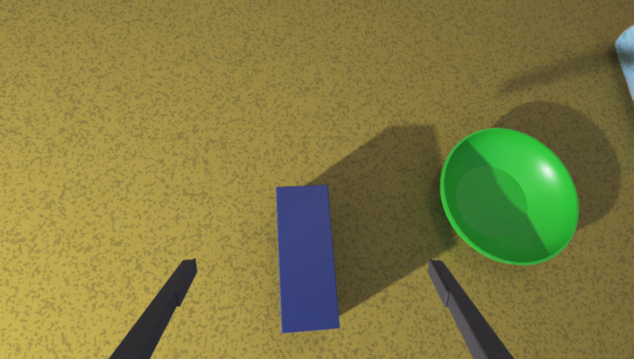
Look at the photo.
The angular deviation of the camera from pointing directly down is 18°.
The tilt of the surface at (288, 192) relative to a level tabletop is 0°.
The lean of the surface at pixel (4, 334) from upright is 90°.
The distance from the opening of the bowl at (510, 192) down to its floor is 0.025 m.
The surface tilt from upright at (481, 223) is 90°.
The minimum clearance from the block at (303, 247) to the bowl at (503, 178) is 0.084 m.
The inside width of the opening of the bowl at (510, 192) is 0.099 m.
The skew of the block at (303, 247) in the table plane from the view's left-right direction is 86°.
